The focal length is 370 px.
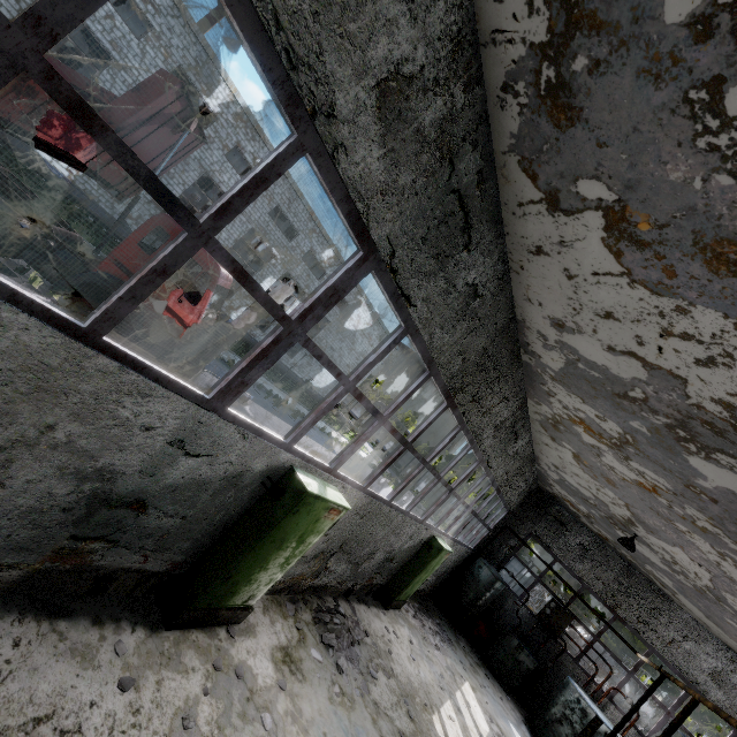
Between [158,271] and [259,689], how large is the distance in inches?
224

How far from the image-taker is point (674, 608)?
1379 cm

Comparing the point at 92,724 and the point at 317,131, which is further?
the point at 92,724

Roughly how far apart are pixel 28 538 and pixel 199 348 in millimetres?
6753

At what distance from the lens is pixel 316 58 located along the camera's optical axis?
271 cm

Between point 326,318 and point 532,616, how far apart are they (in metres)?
27.5

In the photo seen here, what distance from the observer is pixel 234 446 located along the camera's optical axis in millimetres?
4344

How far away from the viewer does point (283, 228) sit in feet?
133

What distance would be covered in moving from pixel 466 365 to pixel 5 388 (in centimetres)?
596

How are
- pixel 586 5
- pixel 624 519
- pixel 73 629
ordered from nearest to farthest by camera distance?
pixel 586 5, pixel 73 629, pixel 624 519

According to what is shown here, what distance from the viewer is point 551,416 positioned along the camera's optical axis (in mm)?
9219

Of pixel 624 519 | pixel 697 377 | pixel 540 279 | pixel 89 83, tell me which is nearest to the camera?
pixel 697 377

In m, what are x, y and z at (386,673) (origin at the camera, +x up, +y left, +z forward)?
(-6.72, -0.39, 8.13)

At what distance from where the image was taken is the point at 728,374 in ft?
13.3

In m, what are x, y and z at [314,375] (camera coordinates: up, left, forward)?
(-0.79, 5.63, 38.72)

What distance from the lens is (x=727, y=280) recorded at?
10.8ft

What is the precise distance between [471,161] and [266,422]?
1514cm

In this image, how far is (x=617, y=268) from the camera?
4137mm

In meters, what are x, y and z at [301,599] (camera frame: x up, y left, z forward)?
(-4.84, 1.41, 7.72)

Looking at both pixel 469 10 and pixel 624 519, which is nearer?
pixel 469 10

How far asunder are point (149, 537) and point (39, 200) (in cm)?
954

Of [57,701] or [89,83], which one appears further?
[89,83]

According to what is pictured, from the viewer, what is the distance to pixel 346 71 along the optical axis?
2.88 meters
